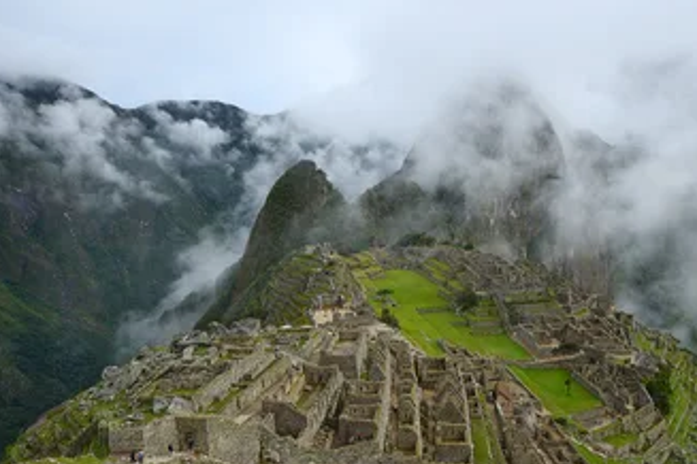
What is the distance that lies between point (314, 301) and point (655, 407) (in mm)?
40791

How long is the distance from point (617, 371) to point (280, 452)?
165 ft

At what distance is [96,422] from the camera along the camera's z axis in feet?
113

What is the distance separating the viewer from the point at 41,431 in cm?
4497

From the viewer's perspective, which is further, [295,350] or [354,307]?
[354,307]

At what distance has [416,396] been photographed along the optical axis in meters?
40.1

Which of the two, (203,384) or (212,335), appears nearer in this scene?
(203,384)

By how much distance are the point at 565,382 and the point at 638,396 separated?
312 inches

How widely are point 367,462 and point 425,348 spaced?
35999mm

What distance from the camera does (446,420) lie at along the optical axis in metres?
38.1

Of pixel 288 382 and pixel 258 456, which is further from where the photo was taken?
pixel 288 382

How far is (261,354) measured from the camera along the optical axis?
4273 centimetres

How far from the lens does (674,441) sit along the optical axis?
58.4 metres

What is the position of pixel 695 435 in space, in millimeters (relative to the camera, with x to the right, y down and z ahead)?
(39907, 24016, 65016)

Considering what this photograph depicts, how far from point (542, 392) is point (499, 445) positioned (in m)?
24.7

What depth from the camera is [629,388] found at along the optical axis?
6379 cm

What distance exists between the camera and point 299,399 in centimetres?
3865

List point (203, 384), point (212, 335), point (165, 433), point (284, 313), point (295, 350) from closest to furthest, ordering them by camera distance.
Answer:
point (165, 433) < point (203, 384) < point (295, 350) < point (212, 335) < point (284, 313)

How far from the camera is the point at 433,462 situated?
1182 inches

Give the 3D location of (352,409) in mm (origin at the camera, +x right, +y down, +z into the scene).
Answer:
(406, 10439, 35856)

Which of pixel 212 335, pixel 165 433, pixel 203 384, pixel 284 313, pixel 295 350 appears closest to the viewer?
pixel 165 433

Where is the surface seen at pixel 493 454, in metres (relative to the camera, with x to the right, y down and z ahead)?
(8.81, 13.74, 36.28)

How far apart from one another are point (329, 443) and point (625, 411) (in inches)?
1535
